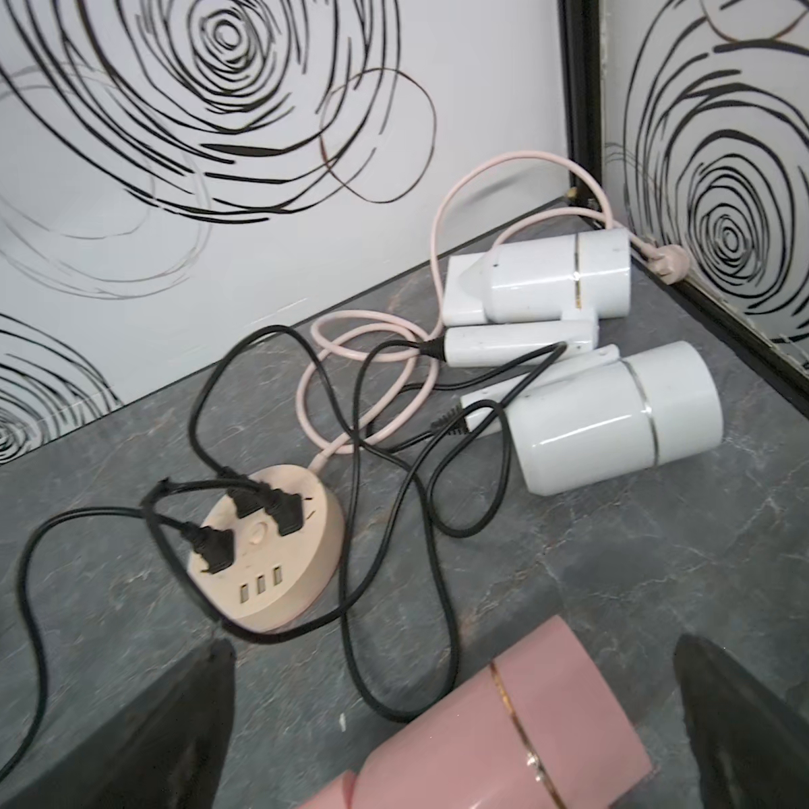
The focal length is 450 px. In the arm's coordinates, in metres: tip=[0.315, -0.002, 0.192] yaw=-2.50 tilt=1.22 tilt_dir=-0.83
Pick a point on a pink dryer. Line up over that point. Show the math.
Pink dryer: pixel (509, 729)
Where the gripper would land: (533, 747)
Gap right in the picture ≈ -0.009 m
Gap up in the picture ≈ 0.006 m
Picture right, in the arm's axes = (cos(yaw), sin(yaw)) = (cos(-2.50), sin(-2.50)) = (-0.801, -0.598)
Picture up, in the arm's axes = (-sin(yaw), cos(yaw)) = (0.598, -0.801)
Move = gap right × picture right + gap up × picture up = -0.009 × (-0.801, -0.598) + 0.006 × (0.598, -0.801) = (0.011, 0.001) m
Goal = tip + move = (0.315, -0.002) + (0.011, 0.001) = (0.326, -0.001) m
Distance to move = √(0.011² + 0.001²) = 0.011 m
Lined up already (within 0.02 m)? 0.011 < 0.02, so yes
